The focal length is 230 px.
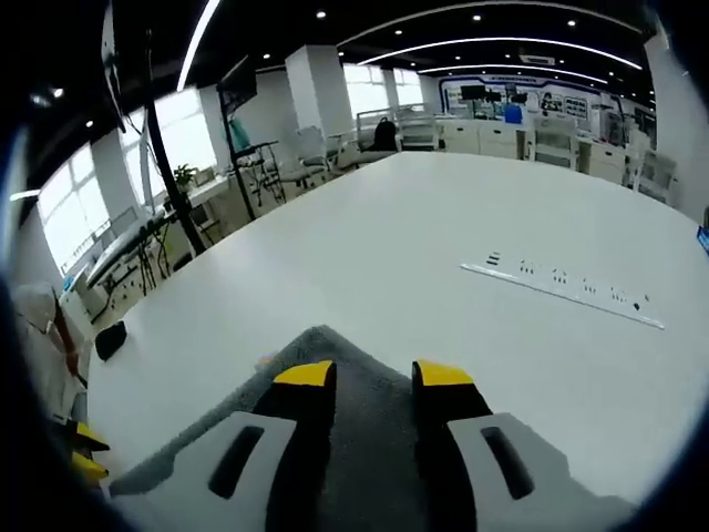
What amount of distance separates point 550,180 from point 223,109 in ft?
6.115

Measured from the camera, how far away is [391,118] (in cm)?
237.0

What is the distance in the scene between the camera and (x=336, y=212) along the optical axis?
17.21 inches

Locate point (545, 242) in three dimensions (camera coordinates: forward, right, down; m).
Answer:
(0.246, 0.239, -0.021)

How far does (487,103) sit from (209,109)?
231.87 inches

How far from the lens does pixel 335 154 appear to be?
335.2cm

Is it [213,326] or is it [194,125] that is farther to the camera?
[194,125]

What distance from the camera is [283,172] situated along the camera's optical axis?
2691 mm

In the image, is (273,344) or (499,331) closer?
(499,331)

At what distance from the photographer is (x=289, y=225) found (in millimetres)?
429

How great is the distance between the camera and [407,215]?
372 millimetres

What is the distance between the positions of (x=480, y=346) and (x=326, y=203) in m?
0.422

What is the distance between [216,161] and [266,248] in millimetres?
4449

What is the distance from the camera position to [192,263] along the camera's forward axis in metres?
0.390

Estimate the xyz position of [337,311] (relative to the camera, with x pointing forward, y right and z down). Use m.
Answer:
(0.224, -0.028, 0.053)

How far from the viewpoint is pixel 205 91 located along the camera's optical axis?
2.793 m
